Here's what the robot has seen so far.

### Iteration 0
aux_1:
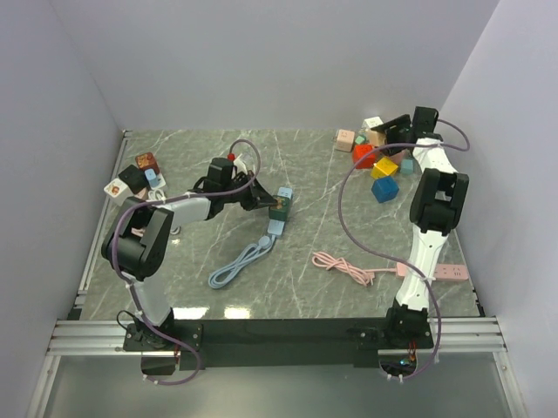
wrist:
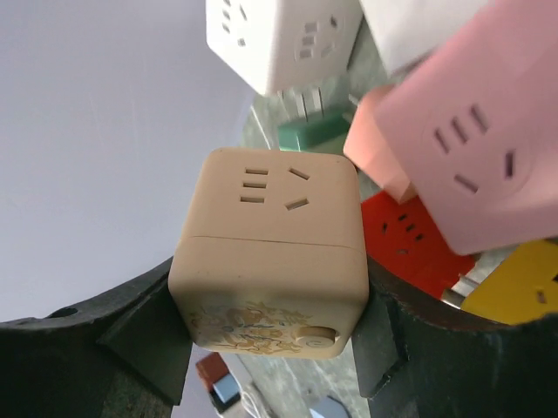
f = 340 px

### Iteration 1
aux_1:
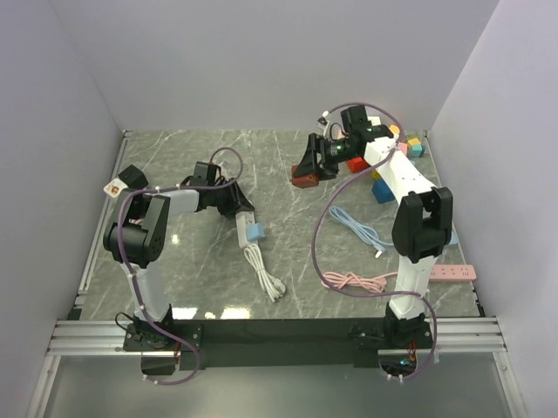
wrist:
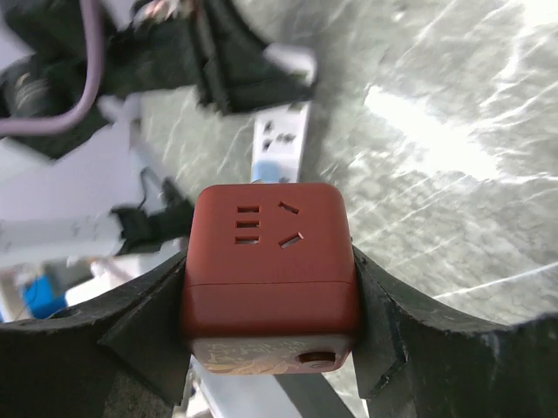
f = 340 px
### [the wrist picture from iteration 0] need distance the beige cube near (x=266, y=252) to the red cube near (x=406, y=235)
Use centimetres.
9.4 centimeters

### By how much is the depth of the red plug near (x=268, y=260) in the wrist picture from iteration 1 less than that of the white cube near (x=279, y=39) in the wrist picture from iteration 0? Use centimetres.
4.2 centimeters

